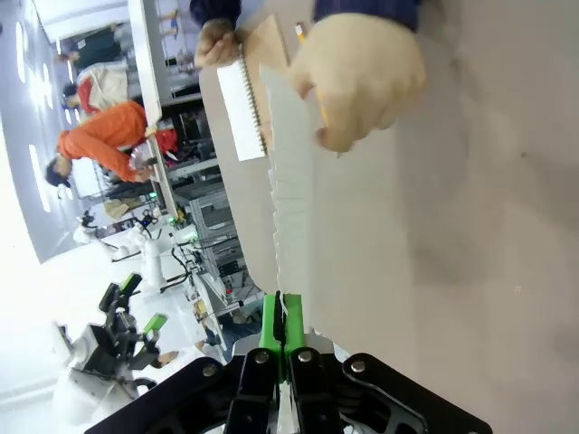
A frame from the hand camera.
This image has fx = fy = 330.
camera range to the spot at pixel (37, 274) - 305.7 centimetres
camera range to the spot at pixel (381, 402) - 8.1 centimetres
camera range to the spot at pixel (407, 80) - 19.4 centimetres
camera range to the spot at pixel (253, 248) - 82.1 centimetres
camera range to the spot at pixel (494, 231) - 24.3 centimetres
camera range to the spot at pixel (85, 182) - 421.6 centimetres
